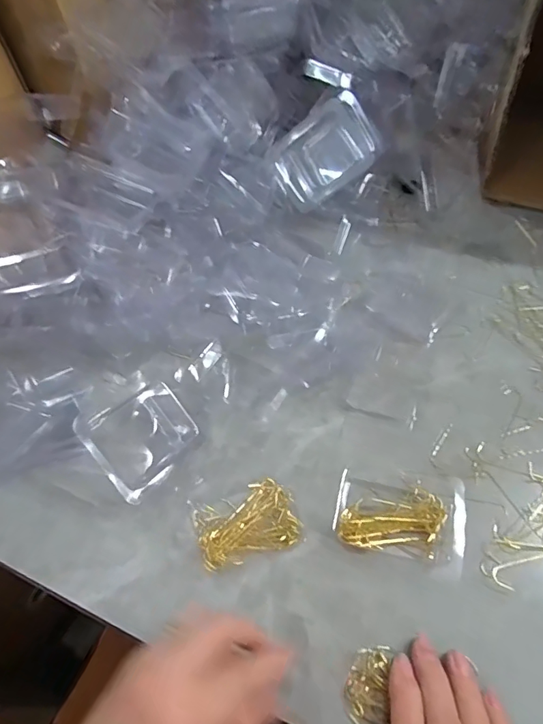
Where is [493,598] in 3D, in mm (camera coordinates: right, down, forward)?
(145, 154, 298)

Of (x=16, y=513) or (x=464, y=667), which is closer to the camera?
(x=464, y=667)

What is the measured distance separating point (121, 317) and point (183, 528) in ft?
0.68

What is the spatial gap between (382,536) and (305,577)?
61mm

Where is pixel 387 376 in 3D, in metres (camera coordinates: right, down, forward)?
(0.104, 0.013, 0.410)

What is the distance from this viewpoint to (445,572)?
12.11 inches

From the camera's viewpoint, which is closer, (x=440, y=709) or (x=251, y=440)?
(x=440, y=709)

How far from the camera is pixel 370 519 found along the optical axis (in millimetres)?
329

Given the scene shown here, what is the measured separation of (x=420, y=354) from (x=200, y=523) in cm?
24.5

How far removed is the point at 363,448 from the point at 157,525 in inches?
6.73

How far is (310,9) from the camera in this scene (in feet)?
1.66

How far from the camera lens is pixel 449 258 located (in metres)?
0.49

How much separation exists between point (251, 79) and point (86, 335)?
0.34 m

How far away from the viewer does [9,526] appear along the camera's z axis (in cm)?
34.6

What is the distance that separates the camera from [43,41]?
0.45 meters

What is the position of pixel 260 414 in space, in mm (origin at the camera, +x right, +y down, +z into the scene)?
(-9, 46, 396)

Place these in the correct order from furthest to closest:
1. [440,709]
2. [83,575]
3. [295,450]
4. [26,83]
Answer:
[26,83], [295,450], [83,575], [440,709]

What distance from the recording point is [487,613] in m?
0.29

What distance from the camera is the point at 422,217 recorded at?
535 millimetres

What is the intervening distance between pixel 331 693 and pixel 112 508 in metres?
0.20

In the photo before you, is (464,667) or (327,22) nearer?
(464,667)

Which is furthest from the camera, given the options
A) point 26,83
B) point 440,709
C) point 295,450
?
point 26,83

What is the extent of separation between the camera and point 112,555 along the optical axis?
33.1cm
